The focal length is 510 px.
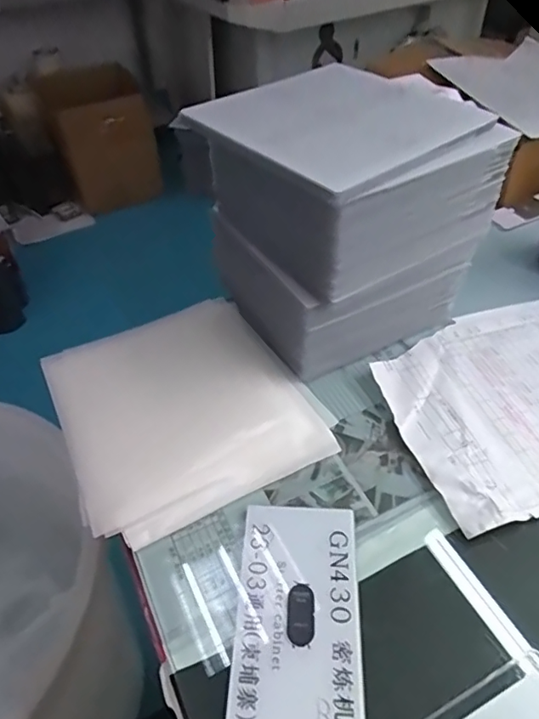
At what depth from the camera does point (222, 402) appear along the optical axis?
1.530 feet

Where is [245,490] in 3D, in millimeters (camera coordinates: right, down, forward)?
(-19, 104, 404)

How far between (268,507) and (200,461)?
74 mm

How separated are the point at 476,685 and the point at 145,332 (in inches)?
15.57

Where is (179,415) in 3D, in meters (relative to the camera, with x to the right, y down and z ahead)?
(-0.080, 0.050, 0.460)

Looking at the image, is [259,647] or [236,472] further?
[236,472]

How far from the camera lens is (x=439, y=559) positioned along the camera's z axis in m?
0.36

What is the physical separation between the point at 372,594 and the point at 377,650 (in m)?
0.04

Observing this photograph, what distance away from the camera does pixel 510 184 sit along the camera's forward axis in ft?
2.51

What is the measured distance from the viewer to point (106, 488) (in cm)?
39.5

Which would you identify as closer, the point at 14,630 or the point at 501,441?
the point at 501,441

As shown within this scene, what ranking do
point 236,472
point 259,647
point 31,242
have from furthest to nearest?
1. point 31,242
2. point 236,472
3. point 259,647

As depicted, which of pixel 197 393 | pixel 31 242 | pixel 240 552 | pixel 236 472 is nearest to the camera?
pixel 240 552

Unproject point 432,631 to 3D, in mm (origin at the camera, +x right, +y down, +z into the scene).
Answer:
(106, 176, 333)

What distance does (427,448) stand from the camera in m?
0.42

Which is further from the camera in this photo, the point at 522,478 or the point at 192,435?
the point at 192,435

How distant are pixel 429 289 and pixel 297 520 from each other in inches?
9.50

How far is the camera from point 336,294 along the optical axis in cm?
39.7

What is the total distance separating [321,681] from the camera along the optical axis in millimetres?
310

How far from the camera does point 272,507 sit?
1.285 ft

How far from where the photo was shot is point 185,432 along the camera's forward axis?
449mm

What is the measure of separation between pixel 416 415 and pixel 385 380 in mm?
43

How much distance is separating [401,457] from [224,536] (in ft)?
0.52
